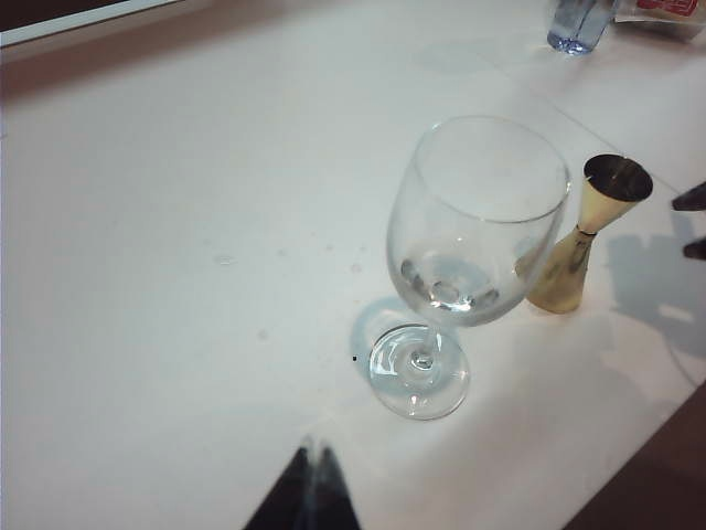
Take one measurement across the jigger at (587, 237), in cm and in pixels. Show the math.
Real size ≈ 13.1 cm
Edges: (551, 311), (627, 159)
Apparent size = √((627 − 551)² + (311 − 159)²) = 170 px
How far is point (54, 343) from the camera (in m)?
0.36
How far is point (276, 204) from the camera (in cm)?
45.5
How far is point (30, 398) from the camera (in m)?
0.34
